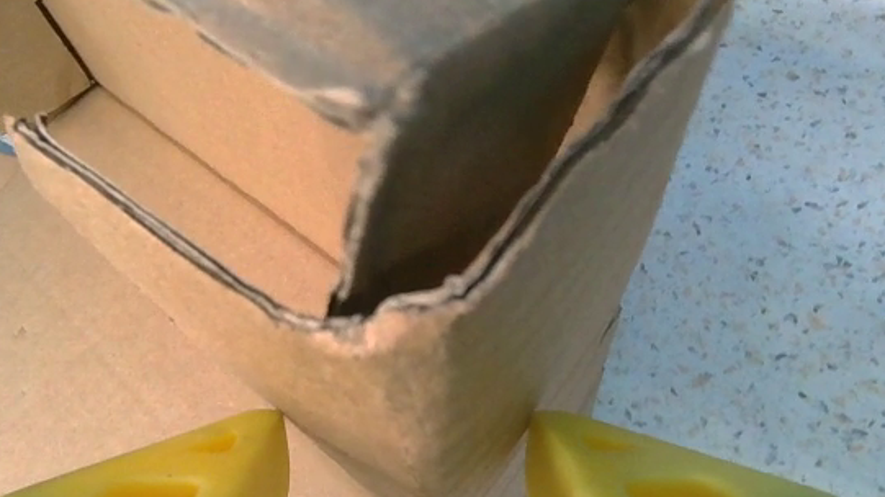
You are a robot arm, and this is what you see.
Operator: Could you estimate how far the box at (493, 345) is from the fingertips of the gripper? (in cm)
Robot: 3.3 cm
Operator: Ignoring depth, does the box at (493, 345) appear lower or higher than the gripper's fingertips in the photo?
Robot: higher
